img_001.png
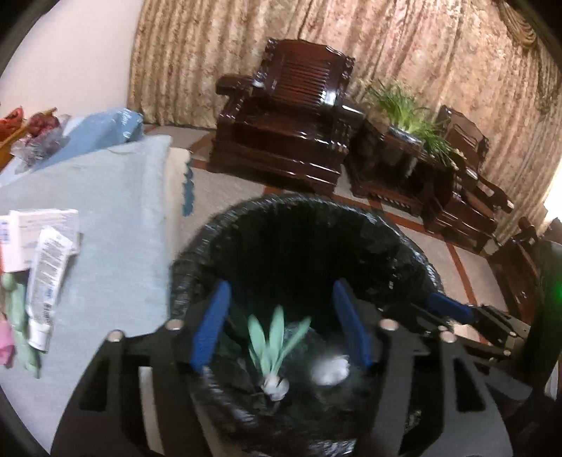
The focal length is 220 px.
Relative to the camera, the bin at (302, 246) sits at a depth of 0.347 m.
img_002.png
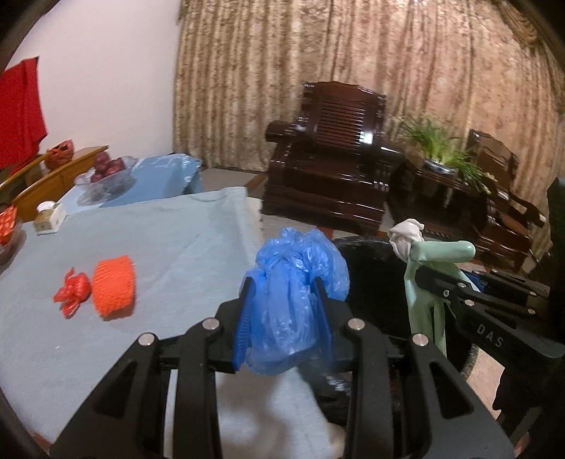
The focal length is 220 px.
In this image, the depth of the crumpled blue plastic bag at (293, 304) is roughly 0.100 m.
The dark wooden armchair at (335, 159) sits 1.643 m from the camera.
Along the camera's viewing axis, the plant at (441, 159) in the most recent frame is 1.220 m out.
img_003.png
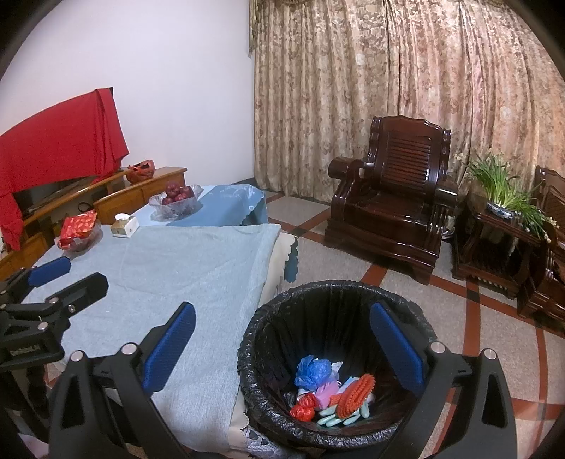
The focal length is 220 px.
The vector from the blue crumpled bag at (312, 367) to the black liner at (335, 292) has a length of 0.191 m.
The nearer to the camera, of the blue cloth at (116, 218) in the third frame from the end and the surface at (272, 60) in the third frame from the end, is the blue cloth at (116, 218) in the third frame from the end.
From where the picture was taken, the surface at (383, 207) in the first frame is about 1.455 m away.
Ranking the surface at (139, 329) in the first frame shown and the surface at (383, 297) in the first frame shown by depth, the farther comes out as the surface at (383, 297) in the first frame shown.
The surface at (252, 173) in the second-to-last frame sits 2.248 m from the camera.
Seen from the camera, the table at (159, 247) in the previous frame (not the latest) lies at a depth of 0.382 m.
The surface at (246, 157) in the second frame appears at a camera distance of 2.235 m.
